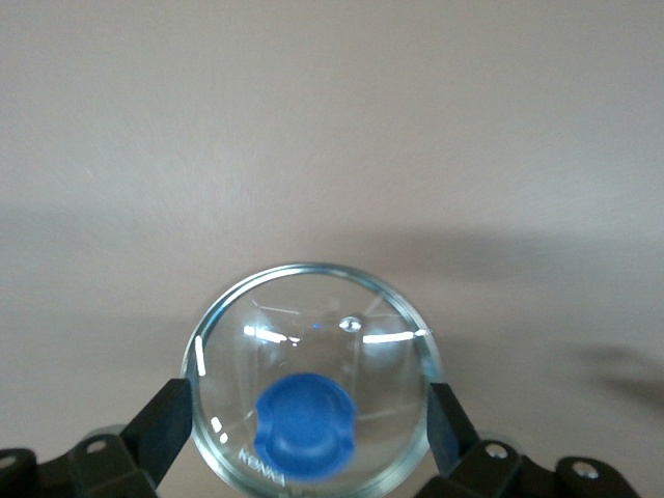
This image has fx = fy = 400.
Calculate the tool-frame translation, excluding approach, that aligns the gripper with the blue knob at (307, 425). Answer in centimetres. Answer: 0.4 to the left / 3.4 down
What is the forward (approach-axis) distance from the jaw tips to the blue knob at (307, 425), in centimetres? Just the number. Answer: 4.6
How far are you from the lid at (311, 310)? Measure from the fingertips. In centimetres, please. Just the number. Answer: 10.2
